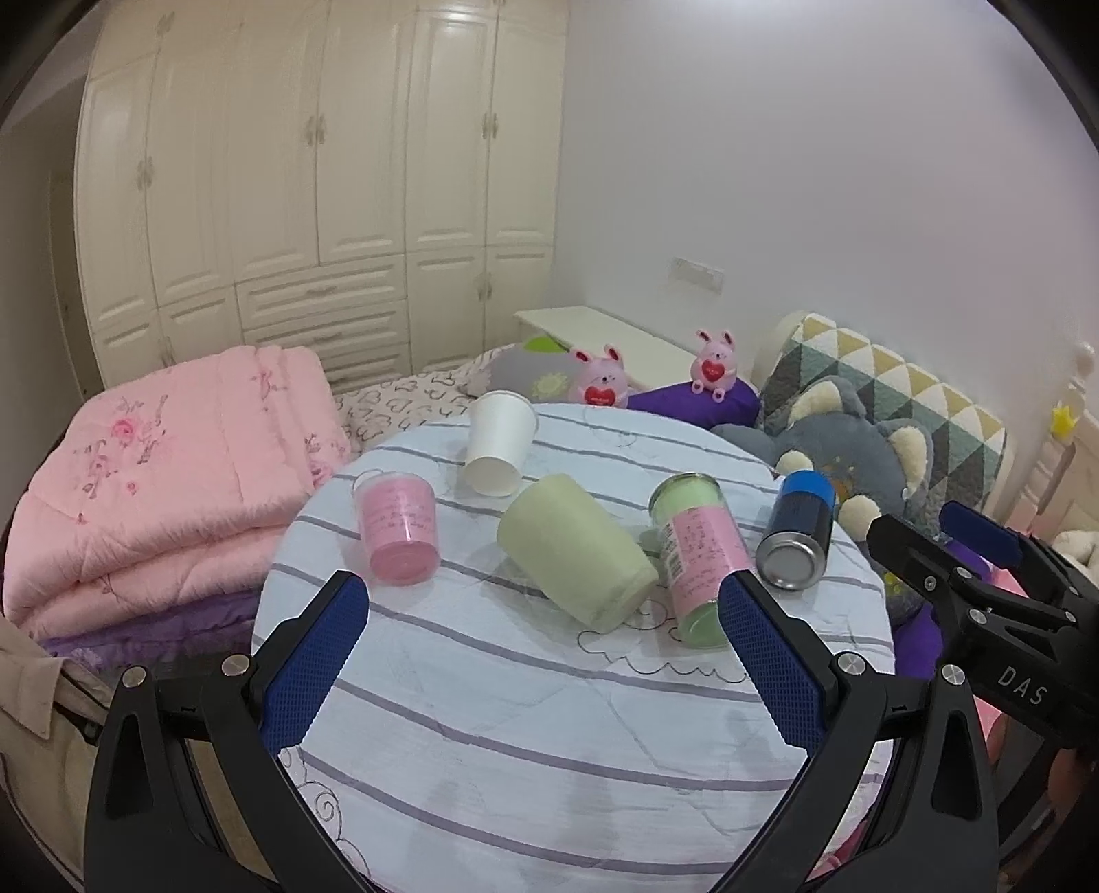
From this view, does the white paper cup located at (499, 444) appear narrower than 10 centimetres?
yes
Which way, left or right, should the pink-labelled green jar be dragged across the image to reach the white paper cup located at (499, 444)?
left
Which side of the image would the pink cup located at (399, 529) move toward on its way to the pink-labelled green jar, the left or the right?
right
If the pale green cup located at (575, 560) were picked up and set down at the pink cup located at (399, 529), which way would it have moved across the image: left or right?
left
